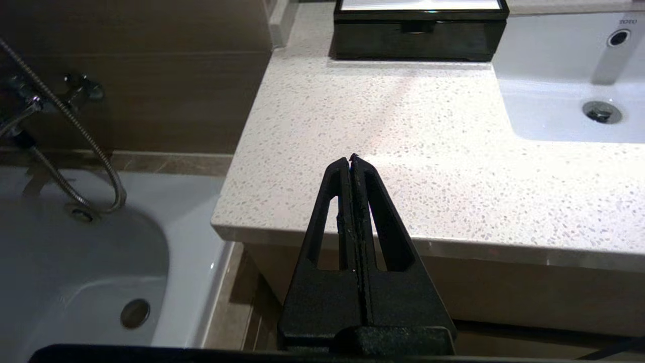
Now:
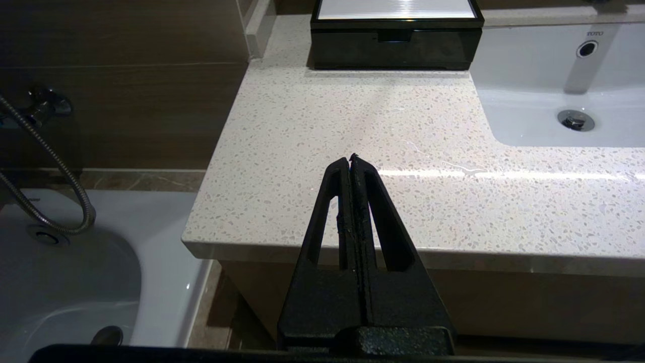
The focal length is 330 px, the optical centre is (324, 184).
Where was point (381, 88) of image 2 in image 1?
[401, 80]
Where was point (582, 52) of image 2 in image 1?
[613, 41]
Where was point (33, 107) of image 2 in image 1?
[69, 93]
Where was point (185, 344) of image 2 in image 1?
[209, 320]
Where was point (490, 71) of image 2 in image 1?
[515, 60]
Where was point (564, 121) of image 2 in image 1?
[589, 112]
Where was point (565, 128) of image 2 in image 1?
[589, 121]
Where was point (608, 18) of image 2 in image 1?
[642, 6]
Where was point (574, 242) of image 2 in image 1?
[587, 237]
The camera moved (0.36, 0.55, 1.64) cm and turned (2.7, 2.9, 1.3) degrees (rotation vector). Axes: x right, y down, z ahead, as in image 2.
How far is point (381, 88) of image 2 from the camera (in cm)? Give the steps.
In image 1: (401, 80)
Lens distortion: small
With the camera's turn undone = (401, 80) rotated by (-2.7, -2.9, -1.3) degrees = (381, 96)
Disparity in y = 96 − 88 = 8 px, too small to triangulate
Depth ≈ 43.4 cm
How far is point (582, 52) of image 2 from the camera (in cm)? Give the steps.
In image 1: (613, 41)
Lens distortion: small
With the camera's turn undone = (613, 41) rotated by (-2.7, -2.9, -1.3) degrees = (577, 59)
Disparity in y = 59 − 52 = 7 px, too small to triangulate
Depth ≈ 54.7 cm
